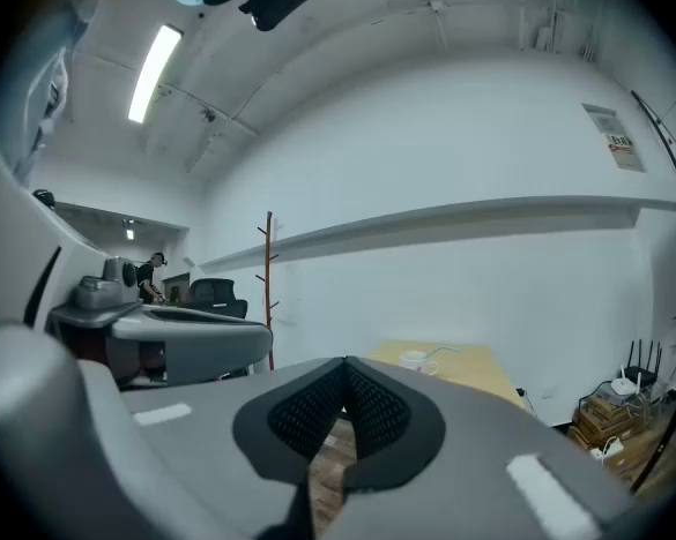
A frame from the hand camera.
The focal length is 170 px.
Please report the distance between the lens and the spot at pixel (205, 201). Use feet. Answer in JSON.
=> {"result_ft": 8.8}
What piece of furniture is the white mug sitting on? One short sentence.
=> The white mug is on a light wood-coloured table.
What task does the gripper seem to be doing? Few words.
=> Unclear, maybe approaching the table
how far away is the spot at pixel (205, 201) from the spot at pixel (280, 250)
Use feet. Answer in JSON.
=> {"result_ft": 8.2}
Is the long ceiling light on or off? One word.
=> On
